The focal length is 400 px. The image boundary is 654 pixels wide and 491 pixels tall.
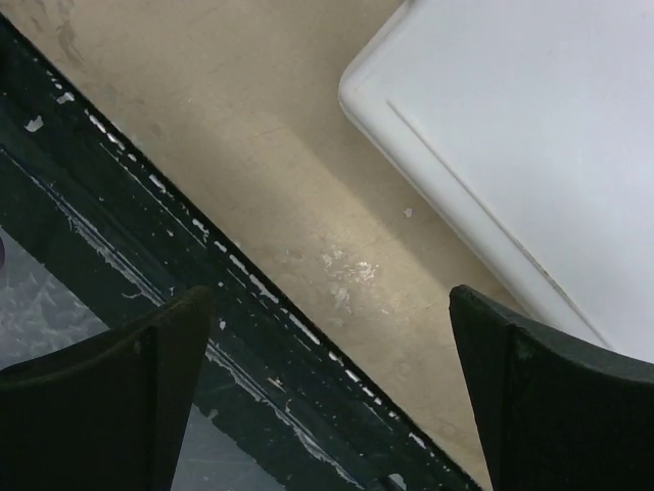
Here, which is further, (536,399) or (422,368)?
(422,368)

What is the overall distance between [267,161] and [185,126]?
0.179ft

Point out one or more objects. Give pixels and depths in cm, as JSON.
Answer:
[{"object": "black rail", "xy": [153, 266], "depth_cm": 27.1}, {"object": "upturned white basket", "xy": [532, 133], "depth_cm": 14.5}]

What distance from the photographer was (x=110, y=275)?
0.908 ft

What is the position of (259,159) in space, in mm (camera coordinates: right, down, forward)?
(-45, -56, 244)

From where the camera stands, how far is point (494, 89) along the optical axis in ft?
0.466

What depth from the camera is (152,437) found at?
0.101m

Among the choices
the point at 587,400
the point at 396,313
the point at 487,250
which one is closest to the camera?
the point at 587,400

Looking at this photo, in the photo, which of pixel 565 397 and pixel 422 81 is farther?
pixel 422 81

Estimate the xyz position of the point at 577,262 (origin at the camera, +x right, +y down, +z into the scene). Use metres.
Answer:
(0.095, 0.004, 0.155)

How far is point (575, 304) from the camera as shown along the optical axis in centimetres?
16.0

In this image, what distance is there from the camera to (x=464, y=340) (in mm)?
135

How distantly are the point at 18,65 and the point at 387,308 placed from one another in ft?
0.902

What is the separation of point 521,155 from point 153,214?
22.0 centimetres

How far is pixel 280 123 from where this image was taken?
235 mm

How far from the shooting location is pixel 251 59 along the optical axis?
22.6 centimetres

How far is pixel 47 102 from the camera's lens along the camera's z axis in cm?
24.8

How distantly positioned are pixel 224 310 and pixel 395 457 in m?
0.167
